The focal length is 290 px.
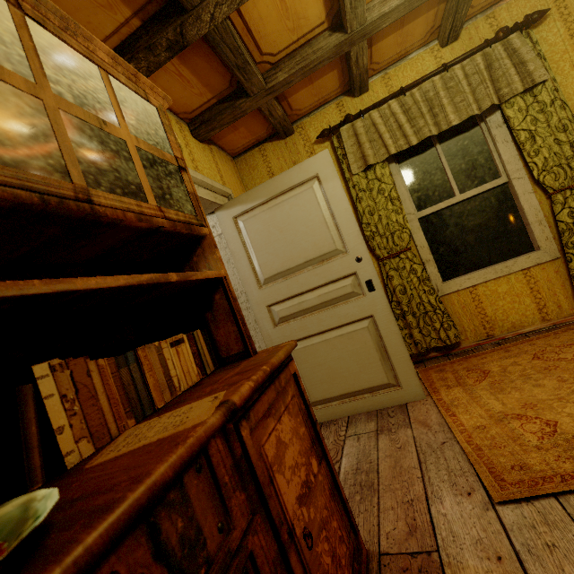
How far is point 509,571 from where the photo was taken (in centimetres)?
98

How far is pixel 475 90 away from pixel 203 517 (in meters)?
3.48

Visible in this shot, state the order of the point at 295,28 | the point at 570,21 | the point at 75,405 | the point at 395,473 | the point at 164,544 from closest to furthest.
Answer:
1. the point at 164,544
2. the point at 75,405
3. the point at 395,473
4. the point at 295,28
5. the point at 570,21

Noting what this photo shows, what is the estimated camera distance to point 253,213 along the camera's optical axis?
251 centimetres

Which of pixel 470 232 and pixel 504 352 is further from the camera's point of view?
pixel 470 232

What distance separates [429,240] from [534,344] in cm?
127

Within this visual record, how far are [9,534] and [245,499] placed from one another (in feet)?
1.40

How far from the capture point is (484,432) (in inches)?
64.5

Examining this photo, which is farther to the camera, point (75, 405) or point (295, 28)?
point (295, 28)

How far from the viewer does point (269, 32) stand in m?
2.03

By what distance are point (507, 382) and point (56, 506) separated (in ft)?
8.24

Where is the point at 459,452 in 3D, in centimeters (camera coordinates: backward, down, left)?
(-159, 91, -95)

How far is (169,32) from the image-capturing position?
165cm

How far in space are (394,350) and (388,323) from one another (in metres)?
0.22

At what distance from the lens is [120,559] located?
417mm

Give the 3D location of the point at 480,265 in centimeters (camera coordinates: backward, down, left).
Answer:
(-286, -22, -192)

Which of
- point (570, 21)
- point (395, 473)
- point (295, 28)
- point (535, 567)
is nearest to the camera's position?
point (535, 567)

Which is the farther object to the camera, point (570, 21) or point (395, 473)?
point (570, 21)

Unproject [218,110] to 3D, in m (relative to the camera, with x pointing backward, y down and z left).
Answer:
(-2.50, -1.53, 0.60)

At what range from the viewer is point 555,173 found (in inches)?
96.3

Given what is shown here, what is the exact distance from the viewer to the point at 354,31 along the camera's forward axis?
2.14 metres

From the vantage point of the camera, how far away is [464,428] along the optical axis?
174 centimetres

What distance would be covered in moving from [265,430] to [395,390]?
5.67 ft
